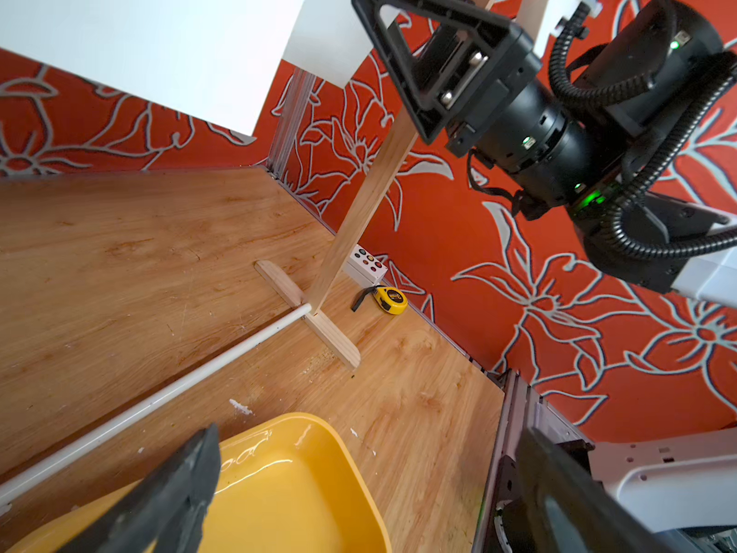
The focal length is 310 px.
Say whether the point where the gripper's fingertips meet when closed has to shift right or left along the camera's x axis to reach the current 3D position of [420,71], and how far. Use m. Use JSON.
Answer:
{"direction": "right", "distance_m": 0.030}

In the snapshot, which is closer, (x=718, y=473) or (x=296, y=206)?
(x=718, y=473)

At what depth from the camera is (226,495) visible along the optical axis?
0.939 ft

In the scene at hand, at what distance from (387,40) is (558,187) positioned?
0.506ft

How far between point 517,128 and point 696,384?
0.624 m

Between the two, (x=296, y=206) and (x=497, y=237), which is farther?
(x=296, y=206)

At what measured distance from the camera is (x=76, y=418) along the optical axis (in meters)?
0.277

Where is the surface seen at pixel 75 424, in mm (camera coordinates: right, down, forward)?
(-254, 120, 274)

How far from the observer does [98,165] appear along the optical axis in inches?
19.53

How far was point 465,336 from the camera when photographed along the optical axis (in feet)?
2.308

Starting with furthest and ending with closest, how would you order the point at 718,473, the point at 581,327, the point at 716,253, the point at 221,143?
the point at 221,143, the point at 581,327, the point at 718,473, the point at 716,253

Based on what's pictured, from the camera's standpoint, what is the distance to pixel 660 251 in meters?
0.205

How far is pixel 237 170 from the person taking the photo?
0.674 m

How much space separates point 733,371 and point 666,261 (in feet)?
1.611

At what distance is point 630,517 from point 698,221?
0.233m

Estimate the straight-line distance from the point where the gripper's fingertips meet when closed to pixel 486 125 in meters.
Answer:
0.166

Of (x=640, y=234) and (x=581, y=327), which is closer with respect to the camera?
(x=640, y=234)

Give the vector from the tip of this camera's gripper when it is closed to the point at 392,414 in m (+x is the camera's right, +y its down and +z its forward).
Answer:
(0.033, 0.132, 0.341)

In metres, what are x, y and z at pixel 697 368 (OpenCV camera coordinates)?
(0.544, 0.143, 0.512)

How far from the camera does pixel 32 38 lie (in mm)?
94

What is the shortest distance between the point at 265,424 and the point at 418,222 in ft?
1.651

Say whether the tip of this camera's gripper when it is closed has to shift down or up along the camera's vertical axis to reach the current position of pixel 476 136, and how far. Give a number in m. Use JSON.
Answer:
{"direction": "up", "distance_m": 0.125}

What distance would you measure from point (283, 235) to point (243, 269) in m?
0.130

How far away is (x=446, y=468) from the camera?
0.422 metres

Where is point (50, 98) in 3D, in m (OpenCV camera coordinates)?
(-0.422, -0.221, 0.406)

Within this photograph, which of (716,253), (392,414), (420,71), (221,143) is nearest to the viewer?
(420,71)

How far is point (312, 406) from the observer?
389 mm
